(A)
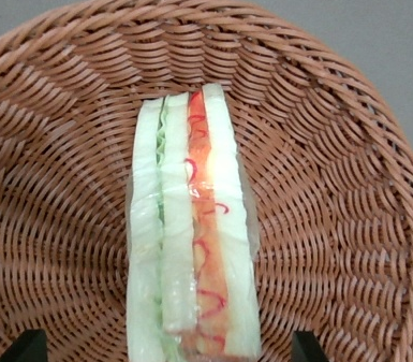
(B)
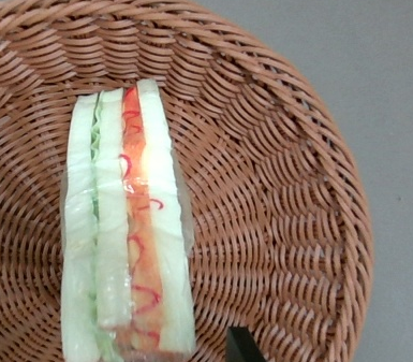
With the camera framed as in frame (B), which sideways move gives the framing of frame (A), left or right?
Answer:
left
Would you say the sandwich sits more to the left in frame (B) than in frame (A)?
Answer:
yes
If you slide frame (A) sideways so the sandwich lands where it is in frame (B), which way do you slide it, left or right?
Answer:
left
